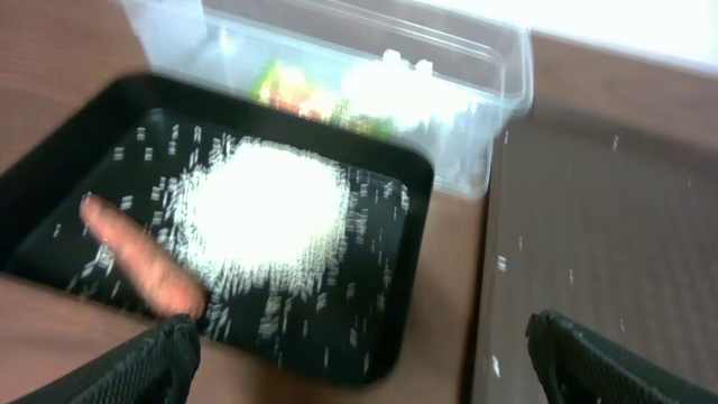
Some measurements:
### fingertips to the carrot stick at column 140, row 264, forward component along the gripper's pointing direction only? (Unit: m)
Approx. 0.114 m.

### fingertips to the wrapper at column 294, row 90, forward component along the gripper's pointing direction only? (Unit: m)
Approx. 0.238 m.

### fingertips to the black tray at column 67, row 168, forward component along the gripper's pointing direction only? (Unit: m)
Approx. 0.180 m.

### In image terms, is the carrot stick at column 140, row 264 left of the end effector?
yes

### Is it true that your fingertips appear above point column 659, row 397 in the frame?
Yes.

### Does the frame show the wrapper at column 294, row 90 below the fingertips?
No.

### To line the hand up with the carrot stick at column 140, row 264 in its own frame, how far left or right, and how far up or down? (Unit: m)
Move 0.137 m to the left and 0.062 m down.

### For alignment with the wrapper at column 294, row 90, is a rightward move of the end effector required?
no

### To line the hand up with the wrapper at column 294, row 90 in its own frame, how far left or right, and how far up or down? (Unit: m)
To center the wrapper at column 294, row 90 on the tool axis, the gripper moves 0.055 m to the left and 0.023 m up.

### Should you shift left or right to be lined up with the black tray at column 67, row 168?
My answer: left.

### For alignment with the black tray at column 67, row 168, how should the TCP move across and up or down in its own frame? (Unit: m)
Aligning the claw with the black tray at column 67, row 168 in the tool frame takes 0.218 m to the left and 0.023 m down.

